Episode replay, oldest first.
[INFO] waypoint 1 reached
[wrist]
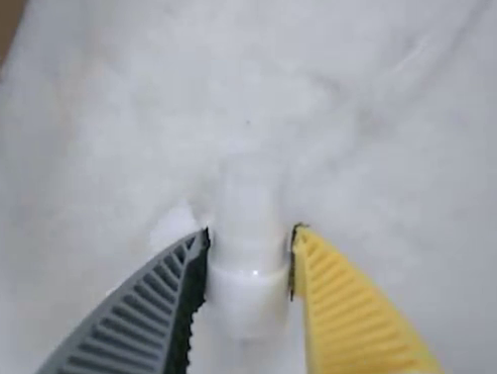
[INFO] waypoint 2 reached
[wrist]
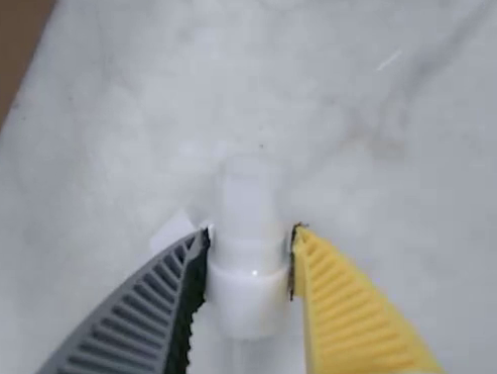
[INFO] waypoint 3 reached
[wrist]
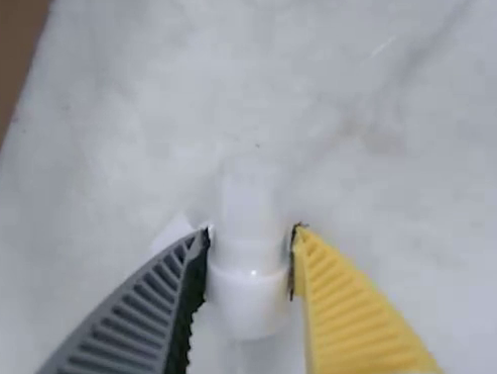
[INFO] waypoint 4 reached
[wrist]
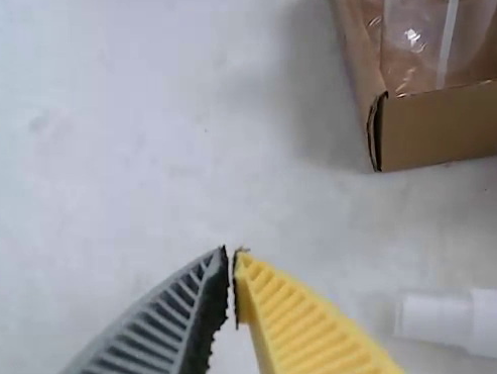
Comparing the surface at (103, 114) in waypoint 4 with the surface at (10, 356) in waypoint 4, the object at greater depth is the surface at (103, 114) in waypoint 4.
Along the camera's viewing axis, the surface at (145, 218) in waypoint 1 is sixteen centimetres out.
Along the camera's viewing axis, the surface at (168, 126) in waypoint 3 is fifteen centimetres out.
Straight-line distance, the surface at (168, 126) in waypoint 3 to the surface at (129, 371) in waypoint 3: nine centimetres.
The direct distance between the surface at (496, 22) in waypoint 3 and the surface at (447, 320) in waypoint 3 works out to nine centimetres.
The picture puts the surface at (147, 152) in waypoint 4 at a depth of thirty centimetres.
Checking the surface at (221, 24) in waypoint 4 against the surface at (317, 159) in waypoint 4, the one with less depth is the surface at (317, 159) in waypoint 4.
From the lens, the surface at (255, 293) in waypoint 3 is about twelve centimetres away.
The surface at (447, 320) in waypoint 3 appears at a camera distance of fourteen centimetres.
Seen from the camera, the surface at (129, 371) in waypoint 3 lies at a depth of eight centimetres.
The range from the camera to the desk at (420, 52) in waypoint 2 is thirteen centimetres.
